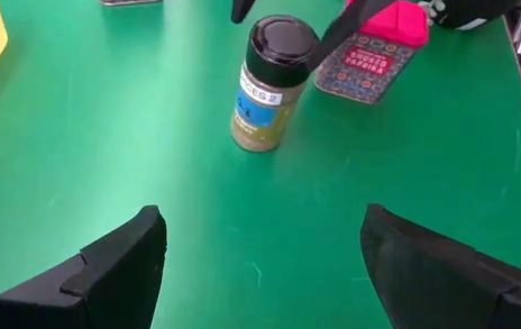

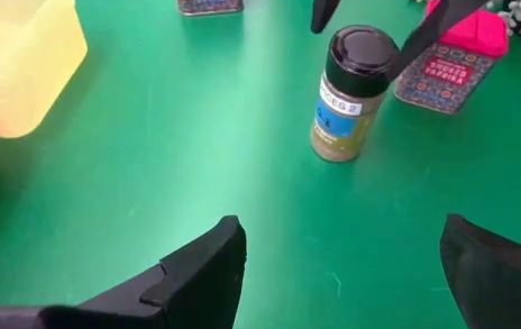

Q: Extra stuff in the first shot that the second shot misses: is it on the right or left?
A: right
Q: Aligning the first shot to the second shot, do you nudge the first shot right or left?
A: right
